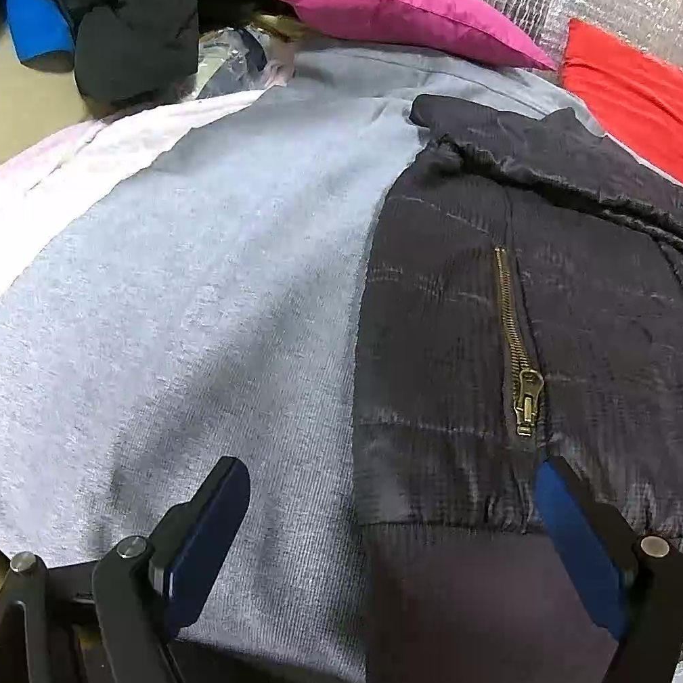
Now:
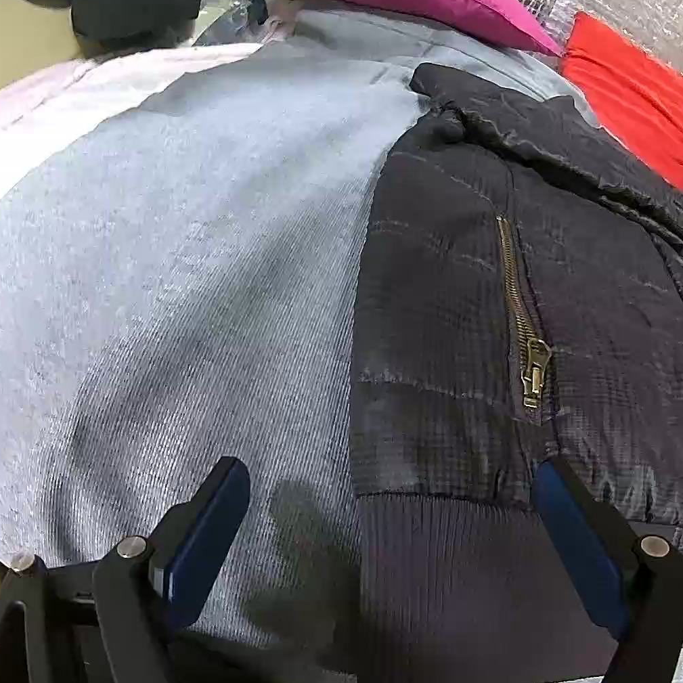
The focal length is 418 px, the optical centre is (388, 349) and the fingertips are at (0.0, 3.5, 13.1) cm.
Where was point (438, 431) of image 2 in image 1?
[429, 466]
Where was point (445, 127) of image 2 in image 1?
[441, 162]
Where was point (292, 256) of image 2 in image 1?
[298, 310]
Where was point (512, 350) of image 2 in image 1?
[505, 382]
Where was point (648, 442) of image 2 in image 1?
[647, 459]
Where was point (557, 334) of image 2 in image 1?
[552, 361]
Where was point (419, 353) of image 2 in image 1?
[413, 394]
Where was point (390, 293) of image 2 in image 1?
[387, 340]
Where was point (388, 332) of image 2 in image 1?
[385, 377]
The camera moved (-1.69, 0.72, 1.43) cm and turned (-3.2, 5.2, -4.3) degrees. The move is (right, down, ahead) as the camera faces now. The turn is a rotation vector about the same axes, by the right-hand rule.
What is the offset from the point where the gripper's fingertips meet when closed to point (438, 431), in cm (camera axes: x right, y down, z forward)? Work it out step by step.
In image 1: (429, 466)
Lens distortion: small
Without the rotation = (429, 466) rotated by (3.2, -5.2, 4.3) degrees = (383, 442)
Disparity in x = 383 - 438 = -55 px
Pixels from centre = 383 - 388 = -5 px
Depth = (focal length * move right - pixels from centre * move ahead) / disparity = (418 * (-1.69) - (-5) * 1.43) / (-55) = (-706.42 - (-7.15)) / (-55) = -699.27 / (-55) = 12.7 cm
Right of the camera = (x - centre x) * depth / focal length = (438 - 388) * 12.7 / 418 = 1.5 cm
Down from the camera = (y - centre y) * depth / focal length = (431 - 349) * 12.7 / 418 = 2.5 cm
Offset = (right, down, depth) - fingertips = (1.5, 2.5, 12.7) - (0.0, 3.5, 13.1) = (1.5, -1.0, -0.4) cm
Would the fingertips close on that exact spot? maybe
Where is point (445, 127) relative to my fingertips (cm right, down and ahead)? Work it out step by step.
In image 1: (441, 162)
Lens distortion: large, but it mostly cancels out here
Without the rotation = (441, 162) rotated by (3.2, -5.2, 4.3) degrees = (419, 138)
Disparity in x = 419 - 445 = -26 px
Pixels from centre = 419 - 388 = 31 px
Depth = (focal length * move right - pixels from centre * move ahead) / disparity = (418 * (-1.69) - 31 * 1.43) / (-26) = (-706.42 - 44.33) / (-26) = -750.75 / (-26) = 28.9 cm
Right of the camera: about 4.4 cm
Down from the camera: about -17.3 cm
Offset = (right, down, depth) - fingertips = (4.4, -17.3, 28.9) - (0.0, 3.5, 13.1) = (4.4, -20.8, 15.8) cm
Would the fingertips close on that exact spot? no
